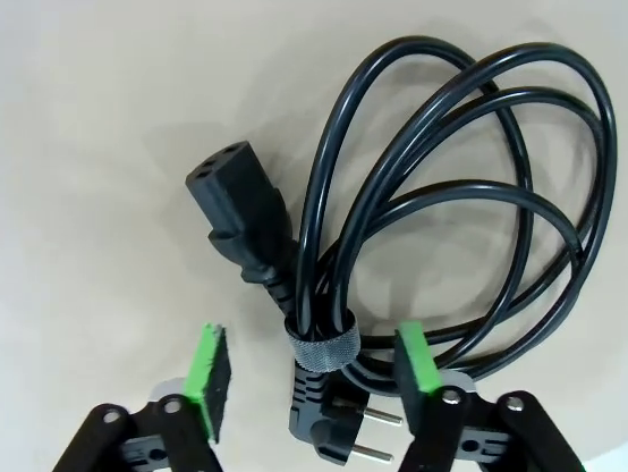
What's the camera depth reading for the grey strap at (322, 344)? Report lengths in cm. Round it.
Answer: About 13 cm.
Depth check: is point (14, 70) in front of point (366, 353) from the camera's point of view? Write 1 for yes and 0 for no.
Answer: 1
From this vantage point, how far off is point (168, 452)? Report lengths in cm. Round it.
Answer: Close to 8 cm.
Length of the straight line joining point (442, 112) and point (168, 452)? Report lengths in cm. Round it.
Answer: I get 11 cm.
